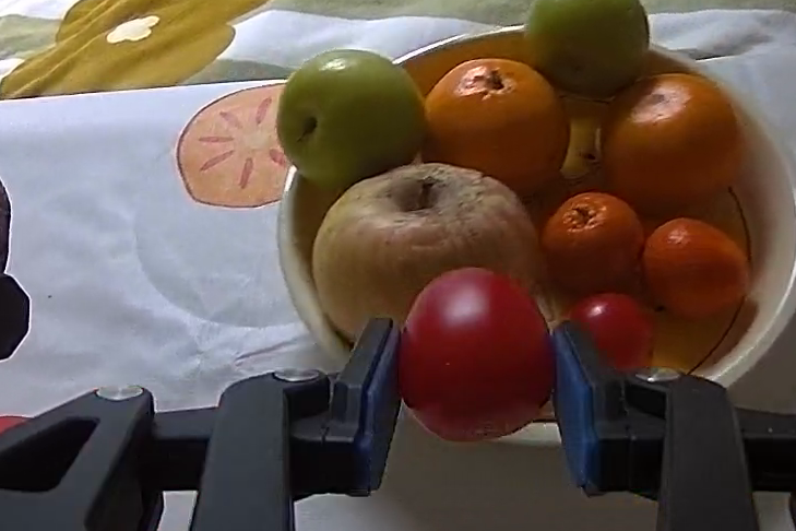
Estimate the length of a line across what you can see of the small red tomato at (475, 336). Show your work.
Real size ≈ 3.0 cm
Endpoints: (475, 268), (475, 439)
Apparent size = 439 - 268 = 171 px
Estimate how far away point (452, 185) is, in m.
0.265
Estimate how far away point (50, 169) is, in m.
0.371
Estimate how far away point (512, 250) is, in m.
0.248
